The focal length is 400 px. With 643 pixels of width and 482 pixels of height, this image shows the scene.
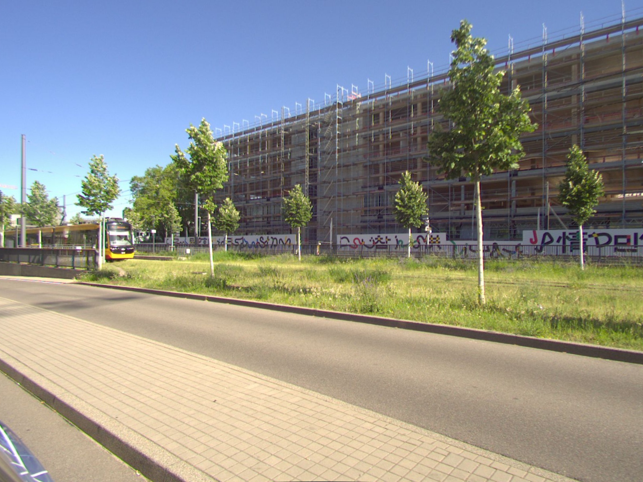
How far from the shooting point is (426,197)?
87.4 feet

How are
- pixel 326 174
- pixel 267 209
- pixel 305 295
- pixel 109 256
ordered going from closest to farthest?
1. pixel 305 295
2. pixel 109 256
3. pixel 326 174
4. pixel 267 209

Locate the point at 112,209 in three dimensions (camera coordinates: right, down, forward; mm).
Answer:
(-11217, -1620, 21593)

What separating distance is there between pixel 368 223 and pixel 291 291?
39.9 m

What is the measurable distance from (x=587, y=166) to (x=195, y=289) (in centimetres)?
1954

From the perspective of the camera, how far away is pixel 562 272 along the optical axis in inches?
785

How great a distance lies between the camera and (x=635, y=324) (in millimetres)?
6584

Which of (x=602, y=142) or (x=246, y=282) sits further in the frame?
(x=602, y=142)

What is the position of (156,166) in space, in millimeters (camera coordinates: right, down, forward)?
(-32854, -14417, 79976)

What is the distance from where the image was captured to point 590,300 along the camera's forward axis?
9.88m

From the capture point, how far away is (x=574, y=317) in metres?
7.40

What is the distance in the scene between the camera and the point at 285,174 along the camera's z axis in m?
63.4

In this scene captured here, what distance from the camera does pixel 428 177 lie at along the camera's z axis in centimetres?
4775

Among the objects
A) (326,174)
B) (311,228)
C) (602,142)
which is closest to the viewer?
(602,142)

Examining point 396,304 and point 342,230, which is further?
point 342,230

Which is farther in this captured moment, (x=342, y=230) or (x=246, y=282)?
(x=342, y=230)

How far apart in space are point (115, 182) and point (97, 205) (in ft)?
5.03

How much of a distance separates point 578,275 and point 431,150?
11689mm

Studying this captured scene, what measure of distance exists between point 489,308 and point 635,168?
35.5 m

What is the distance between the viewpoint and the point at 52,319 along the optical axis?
792 centimetres

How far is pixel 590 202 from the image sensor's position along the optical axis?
1966cm

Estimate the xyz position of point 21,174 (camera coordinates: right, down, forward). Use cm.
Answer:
(-2323, -499, 3130)

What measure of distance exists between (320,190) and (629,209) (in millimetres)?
36205
